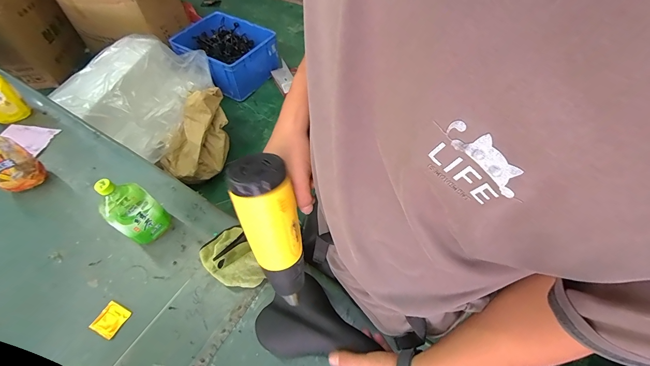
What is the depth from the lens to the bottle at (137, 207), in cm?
68.9
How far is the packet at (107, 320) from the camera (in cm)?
64.4
